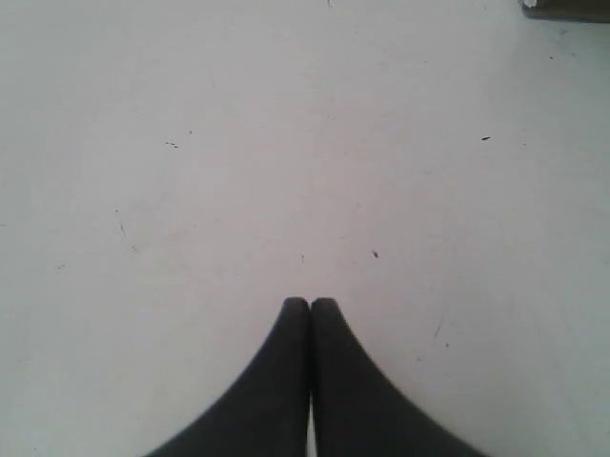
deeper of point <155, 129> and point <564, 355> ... point <155, 129>
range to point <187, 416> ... 20.7 cm
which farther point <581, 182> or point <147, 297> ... point <581, 182>
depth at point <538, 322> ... 24.7 cm
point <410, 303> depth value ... 25.0 cm
